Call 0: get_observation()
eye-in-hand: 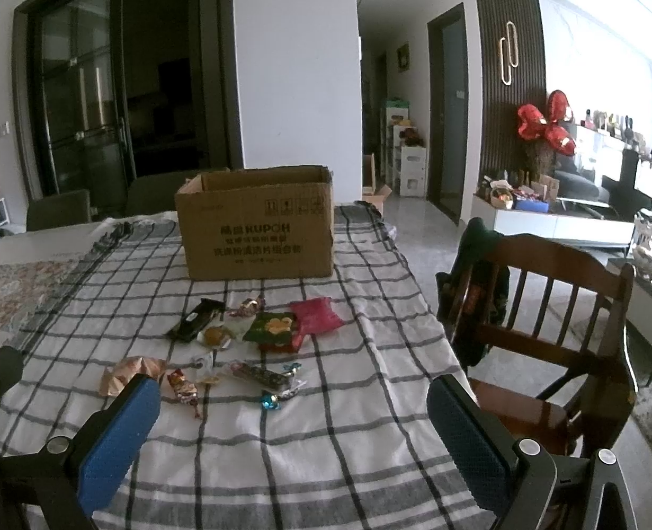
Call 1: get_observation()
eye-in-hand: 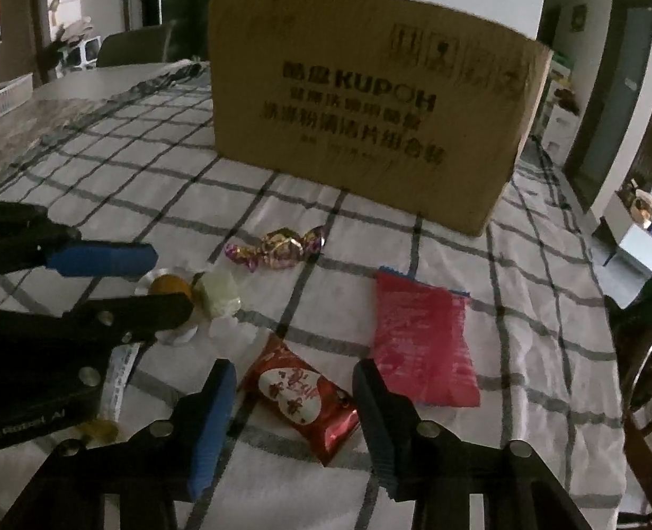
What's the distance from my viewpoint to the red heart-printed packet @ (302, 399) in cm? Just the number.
11
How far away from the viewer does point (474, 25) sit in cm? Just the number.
13
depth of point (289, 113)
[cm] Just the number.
22
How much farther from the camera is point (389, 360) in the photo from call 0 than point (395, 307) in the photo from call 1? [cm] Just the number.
19
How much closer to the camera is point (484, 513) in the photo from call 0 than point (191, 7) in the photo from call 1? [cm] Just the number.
111
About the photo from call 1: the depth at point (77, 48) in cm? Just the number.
127
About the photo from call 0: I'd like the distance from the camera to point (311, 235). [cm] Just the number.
47
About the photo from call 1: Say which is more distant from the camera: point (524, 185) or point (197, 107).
point (197, 107)
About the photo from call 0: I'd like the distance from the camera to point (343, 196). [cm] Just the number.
167
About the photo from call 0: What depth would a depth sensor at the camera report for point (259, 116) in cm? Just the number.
145
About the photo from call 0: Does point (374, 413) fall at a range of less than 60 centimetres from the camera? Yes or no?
yes
